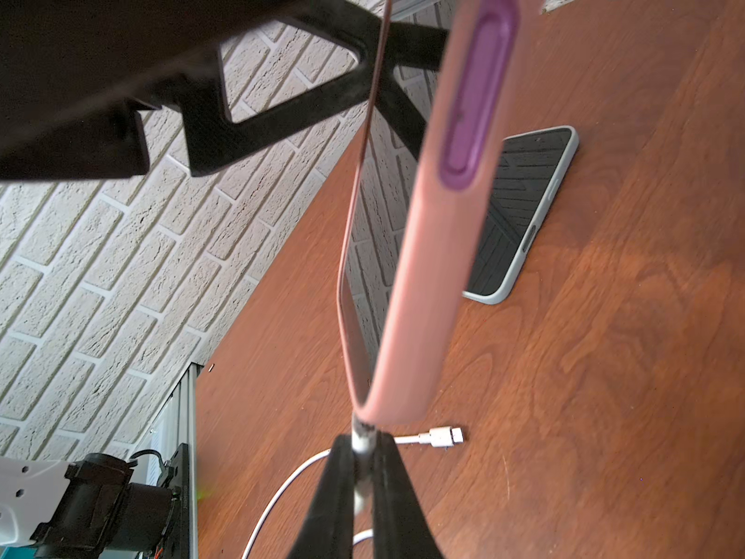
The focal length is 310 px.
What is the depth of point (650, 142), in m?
0.212
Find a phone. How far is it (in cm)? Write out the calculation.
Location: (535, 160)
Edge pixels: (469, 298), (547, 128)
Apparent size = √((547 − 469)² + (298 − 128)²) = 187 px
True size ≈ 15.7 cm
Depth = focal length × true size ÷ apparent size = 310 × 15.7 ÷ 187 = 26.0 cm
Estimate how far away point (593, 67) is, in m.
0.281
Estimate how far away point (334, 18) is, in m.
0.106
